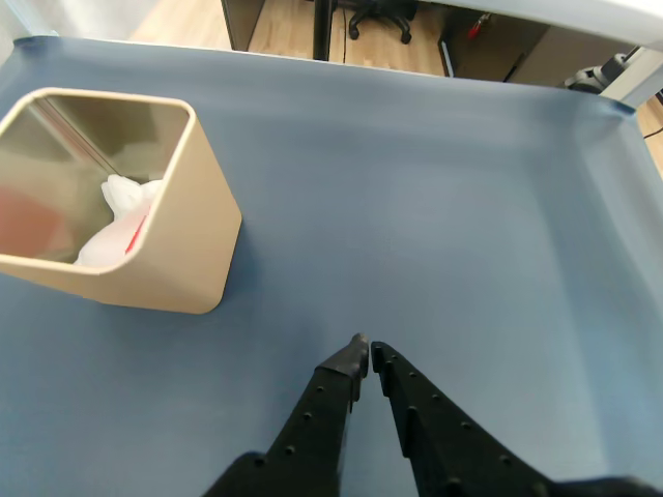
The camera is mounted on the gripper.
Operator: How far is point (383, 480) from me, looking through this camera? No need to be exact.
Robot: 17 centimeters
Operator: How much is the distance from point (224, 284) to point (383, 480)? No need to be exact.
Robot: 18 centimeters
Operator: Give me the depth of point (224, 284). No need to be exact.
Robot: 21 centimeters
